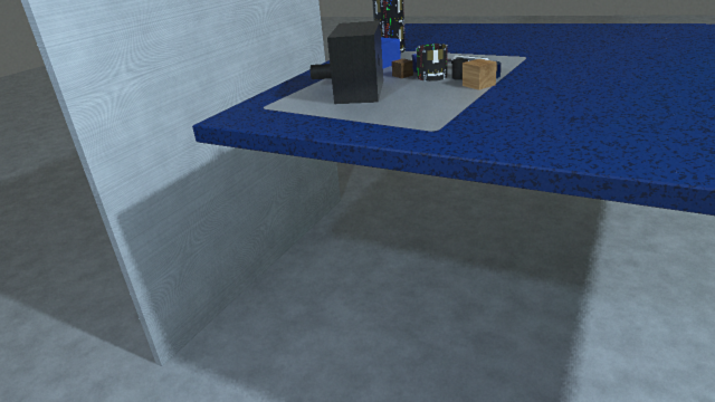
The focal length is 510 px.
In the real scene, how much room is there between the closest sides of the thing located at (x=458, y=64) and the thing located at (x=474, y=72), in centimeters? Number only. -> 2.5
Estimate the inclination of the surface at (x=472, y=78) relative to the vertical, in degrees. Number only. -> 0
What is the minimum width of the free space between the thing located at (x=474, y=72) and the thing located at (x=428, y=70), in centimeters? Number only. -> 5.4
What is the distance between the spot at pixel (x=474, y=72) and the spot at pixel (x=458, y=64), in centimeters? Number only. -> 6.2
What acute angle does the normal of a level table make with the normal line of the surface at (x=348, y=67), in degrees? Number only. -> 90
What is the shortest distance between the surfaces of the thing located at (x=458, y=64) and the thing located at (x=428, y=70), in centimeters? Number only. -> 0.9
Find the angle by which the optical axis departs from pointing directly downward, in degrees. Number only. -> 62
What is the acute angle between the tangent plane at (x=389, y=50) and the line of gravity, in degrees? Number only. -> 0
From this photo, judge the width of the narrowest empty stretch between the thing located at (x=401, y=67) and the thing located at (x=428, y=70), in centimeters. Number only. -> 1.2
